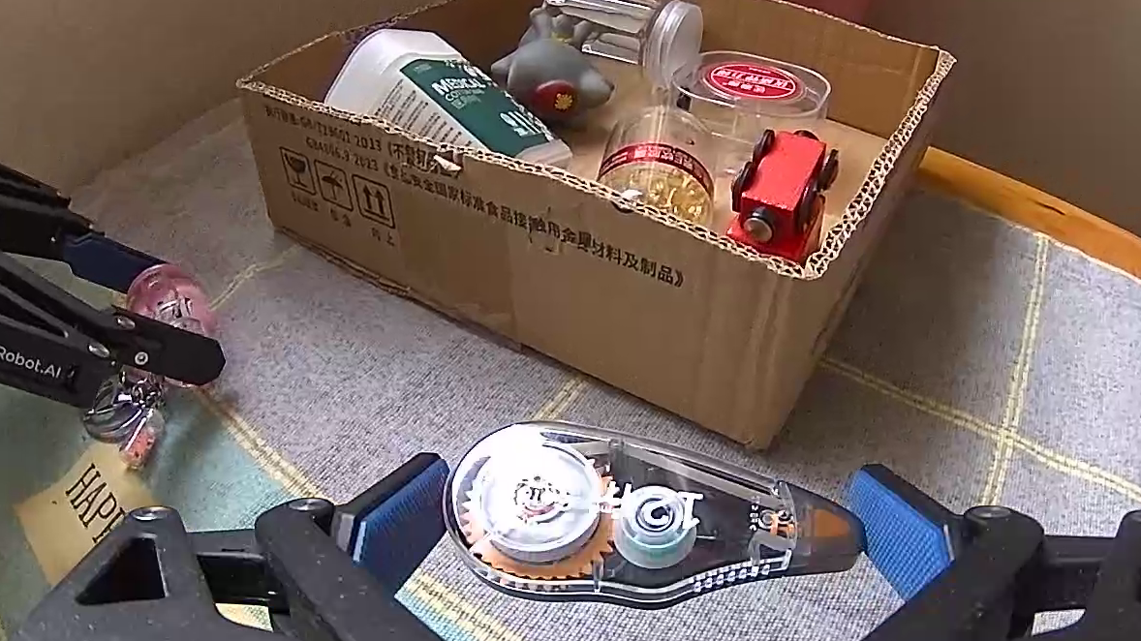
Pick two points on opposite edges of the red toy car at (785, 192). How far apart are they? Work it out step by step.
Real size ~ 3.4 cm
Edge pixels: (735, 179), (824, 203)
Size in the image = sqrt((824 - 735)**2 + (203 - 179)**2) = 92 px
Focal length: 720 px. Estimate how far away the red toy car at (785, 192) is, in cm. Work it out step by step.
Distance from the camera = focal length * real size / size in the image = 720 * 3.4 / 92 = 26.6 cm
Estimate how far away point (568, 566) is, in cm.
12.5
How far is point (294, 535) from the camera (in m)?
0.082
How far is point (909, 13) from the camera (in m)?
1.186
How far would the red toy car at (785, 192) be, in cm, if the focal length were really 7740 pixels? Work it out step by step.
Distance from the camera = focal length * real size / size in the image = 7740 * 3.4 / 92 = 286.0 cm
